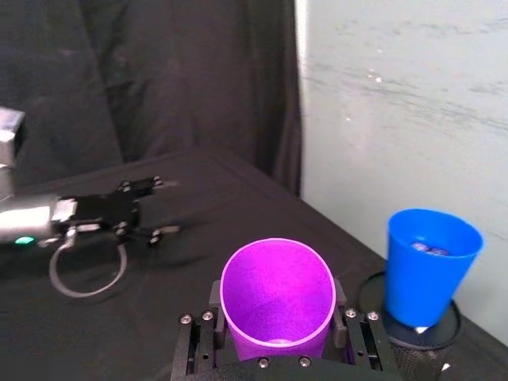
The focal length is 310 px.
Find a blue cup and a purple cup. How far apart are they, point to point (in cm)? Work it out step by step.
Blue cup: at (434, 246), depth ≈ 26.3 cm
Purple cup: at (278, 286), depth ≈ 17.0 cm
Offset in the image plane ≈ 14.0 cm
Depth offset = 26.3 - 17.0 = 9.3 cm
Distance = √(offset in the image plane² + depth offset²) = √(14.0² + 9.3²) = 16.8 cm
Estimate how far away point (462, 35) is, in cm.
52.0
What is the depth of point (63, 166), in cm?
73.8
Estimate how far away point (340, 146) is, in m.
0.869
